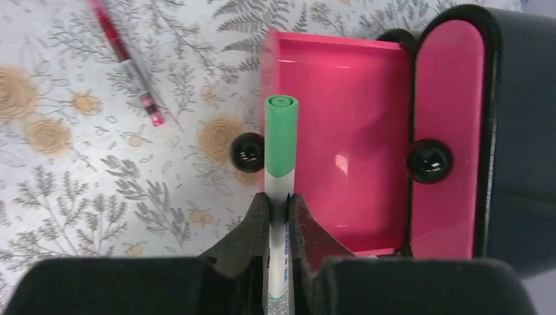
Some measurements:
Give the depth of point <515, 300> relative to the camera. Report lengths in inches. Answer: 1.2
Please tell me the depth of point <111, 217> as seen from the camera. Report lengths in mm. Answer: 281
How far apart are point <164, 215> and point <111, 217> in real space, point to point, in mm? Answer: 45
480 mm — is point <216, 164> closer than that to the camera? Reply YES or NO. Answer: YES
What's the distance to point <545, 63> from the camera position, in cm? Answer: 19.5
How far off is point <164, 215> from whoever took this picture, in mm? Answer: 299
